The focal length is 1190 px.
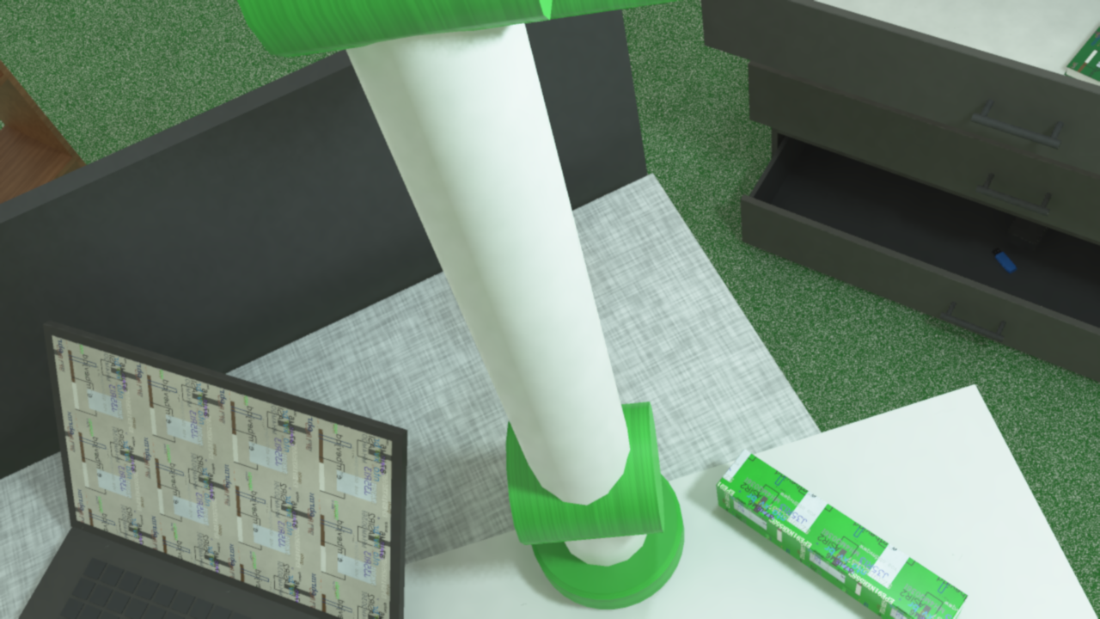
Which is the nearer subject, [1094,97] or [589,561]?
[589,561]

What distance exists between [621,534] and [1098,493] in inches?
49.39

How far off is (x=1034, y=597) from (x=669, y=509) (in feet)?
0.944

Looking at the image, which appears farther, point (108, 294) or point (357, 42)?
point (108, 294)

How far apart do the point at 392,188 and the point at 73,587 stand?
0.454m

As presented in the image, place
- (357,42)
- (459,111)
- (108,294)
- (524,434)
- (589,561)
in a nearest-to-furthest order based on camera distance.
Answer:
(357,42) < (459,111) < (524,434) < (589,561) < (108,294)

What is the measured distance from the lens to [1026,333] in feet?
6.240

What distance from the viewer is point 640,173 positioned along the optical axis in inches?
49.41

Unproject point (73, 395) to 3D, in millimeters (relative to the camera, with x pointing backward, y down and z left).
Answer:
(-1004, 73, 402)

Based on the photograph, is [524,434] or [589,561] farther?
[589,561]

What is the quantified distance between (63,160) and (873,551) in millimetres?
1551

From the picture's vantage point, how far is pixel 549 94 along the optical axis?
3.613 ft

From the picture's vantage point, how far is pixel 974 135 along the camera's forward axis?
1666 mm

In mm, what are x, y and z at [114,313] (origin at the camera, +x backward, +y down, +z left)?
(-1085, 4, 397)

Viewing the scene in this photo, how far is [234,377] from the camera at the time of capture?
3.048ft

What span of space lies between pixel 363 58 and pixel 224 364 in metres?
0.799

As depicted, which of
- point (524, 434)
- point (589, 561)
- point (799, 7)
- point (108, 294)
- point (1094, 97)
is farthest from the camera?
point (799, 7)

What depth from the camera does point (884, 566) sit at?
0.904 m

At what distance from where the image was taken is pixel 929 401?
1.015 meters

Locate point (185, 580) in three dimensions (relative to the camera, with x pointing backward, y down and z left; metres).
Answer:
(-1.032, 0.235, 0.317)

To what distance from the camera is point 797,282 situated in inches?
82.76

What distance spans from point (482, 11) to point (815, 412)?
5.372 feet

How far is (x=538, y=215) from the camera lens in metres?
0.565
